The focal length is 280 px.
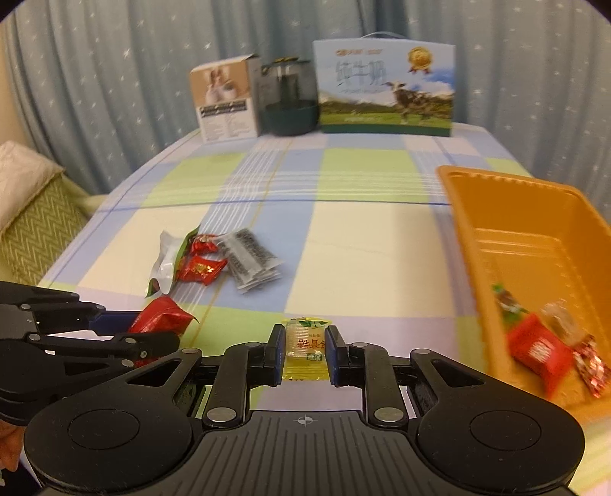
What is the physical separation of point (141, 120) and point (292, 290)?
92.4 centimetres

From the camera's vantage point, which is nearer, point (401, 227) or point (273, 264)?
point (273, 264)

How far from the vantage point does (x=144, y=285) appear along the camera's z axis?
286mm

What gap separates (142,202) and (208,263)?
26.9cm

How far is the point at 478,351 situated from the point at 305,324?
153mm

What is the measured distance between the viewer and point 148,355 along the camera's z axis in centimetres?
15.7

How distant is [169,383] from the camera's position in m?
0.066

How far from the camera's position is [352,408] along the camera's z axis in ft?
0.580

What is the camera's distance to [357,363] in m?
0.094

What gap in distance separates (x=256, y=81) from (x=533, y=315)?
25.00 inches

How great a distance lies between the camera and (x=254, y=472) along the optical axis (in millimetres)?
40

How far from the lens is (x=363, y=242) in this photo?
0.976 feet

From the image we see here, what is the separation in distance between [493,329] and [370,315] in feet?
0.365

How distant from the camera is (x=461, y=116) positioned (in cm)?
62.2

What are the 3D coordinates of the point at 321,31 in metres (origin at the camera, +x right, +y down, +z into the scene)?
(0.039, -0.556, 0.516)

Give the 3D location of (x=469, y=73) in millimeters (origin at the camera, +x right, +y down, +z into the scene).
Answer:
(430, -498, 530)

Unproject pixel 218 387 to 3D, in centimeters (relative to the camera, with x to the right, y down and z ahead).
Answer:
(-2.2, 3.2, 6.7)

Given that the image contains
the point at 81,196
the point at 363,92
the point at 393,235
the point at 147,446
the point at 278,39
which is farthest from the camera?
the point at 81,196

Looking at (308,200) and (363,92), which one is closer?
(308,200)

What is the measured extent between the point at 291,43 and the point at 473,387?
0.879m

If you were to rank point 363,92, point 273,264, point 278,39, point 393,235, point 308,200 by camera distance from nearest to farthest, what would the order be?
1. point 273,264
2. point 393,235
3. point 308,200
4. point 363,92
5. point 278,39

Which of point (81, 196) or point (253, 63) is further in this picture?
point (81, 196)

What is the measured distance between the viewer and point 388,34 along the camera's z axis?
1.758 ft
